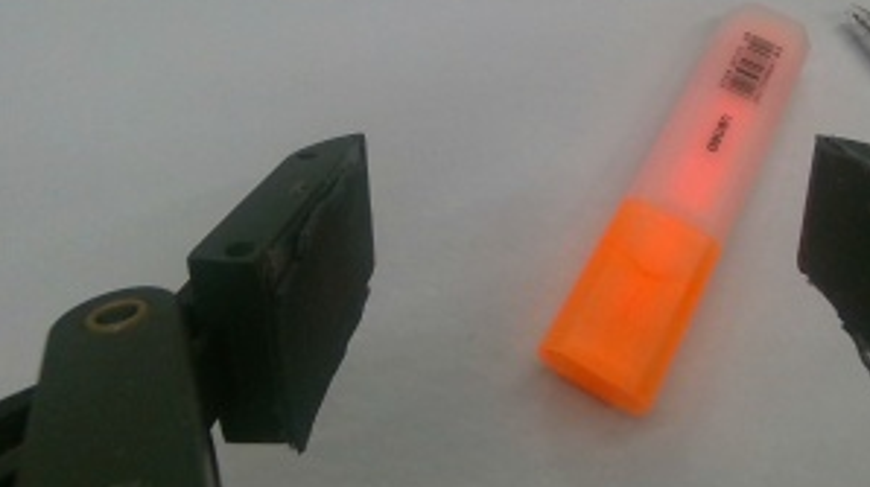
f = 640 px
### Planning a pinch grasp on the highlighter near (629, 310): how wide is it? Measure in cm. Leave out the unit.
2.3

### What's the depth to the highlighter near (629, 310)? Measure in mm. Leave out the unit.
126

